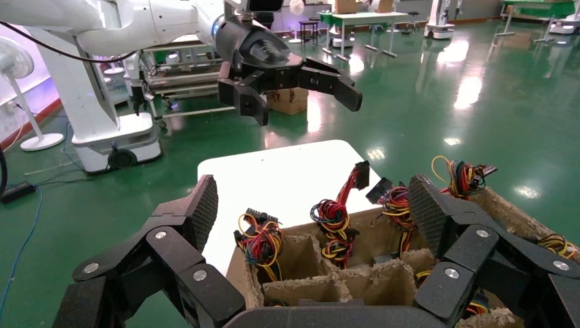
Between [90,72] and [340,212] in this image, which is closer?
[340,212]

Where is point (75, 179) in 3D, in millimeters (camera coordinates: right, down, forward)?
(-1581, 90, 2162)

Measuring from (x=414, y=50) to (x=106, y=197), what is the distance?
4.55 metres

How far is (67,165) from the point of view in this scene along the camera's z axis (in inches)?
92.02

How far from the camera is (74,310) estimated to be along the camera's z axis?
2.75 inches

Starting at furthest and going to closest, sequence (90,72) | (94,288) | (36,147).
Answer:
(36,147) → (90,72) → (94,288)

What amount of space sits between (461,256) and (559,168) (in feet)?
8.49

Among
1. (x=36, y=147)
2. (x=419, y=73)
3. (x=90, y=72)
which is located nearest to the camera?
(x=90, y=72)

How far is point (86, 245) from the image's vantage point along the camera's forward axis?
5.300ft

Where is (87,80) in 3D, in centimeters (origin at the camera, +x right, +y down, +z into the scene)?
(-133.1, -56.4, 193.0)

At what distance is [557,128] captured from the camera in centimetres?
242.6

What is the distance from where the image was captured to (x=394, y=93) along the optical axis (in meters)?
3.15

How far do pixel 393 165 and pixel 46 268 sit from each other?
209.9 cm

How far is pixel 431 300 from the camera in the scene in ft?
0.23

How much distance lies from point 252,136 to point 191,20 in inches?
81.10

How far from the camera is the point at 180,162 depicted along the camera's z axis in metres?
2.28

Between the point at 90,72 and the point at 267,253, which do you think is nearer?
the point at 267,253

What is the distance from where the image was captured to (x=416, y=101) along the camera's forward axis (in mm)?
2966

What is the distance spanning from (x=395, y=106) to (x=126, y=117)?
7.914 feet

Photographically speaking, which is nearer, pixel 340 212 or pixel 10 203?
pixel 340 212

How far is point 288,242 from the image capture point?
1.336 feet

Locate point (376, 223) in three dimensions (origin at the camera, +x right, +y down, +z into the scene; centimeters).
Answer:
(12.4, 8.3, 43.7)

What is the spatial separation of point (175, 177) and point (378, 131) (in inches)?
64.23
